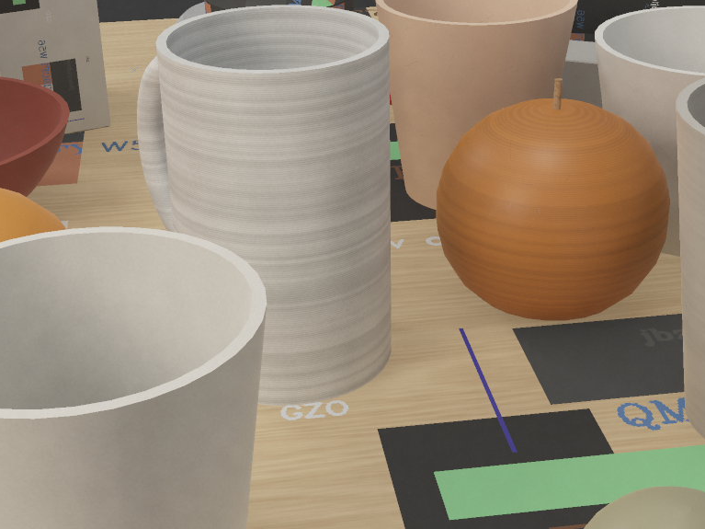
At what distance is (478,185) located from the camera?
1.337 ft

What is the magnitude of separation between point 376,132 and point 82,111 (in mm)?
277

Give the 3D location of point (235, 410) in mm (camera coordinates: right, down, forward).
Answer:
(-23, 29, 252)

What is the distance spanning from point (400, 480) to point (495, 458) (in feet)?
0.098

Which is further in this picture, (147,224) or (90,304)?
(147,224)

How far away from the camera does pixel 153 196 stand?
1.456 ft

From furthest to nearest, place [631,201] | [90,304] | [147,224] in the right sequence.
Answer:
[147,224] > [631,201] > [90,304]

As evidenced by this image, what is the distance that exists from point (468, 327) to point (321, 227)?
0.089 meters

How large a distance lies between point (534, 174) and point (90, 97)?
285 millimetres

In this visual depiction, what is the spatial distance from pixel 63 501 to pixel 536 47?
0.304 m

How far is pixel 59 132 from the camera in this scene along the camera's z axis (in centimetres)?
49.7

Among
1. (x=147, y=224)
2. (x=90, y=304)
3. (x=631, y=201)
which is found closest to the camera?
(x=90, y=304)

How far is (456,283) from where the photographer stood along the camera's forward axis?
0.466 m

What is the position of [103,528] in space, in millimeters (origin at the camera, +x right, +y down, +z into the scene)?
(-48, 51, 243)

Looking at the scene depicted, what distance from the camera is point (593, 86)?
1.799ft

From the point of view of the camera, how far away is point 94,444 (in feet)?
0.756

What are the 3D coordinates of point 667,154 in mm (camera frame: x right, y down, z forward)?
(115, -40, 459)

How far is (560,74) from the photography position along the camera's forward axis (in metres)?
0.507

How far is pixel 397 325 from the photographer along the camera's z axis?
0.439m

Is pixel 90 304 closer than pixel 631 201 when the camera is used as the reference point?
Yes

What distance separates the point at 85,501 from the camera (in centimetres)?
23.8

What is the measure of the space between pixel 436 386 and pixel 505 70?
0.142 metres
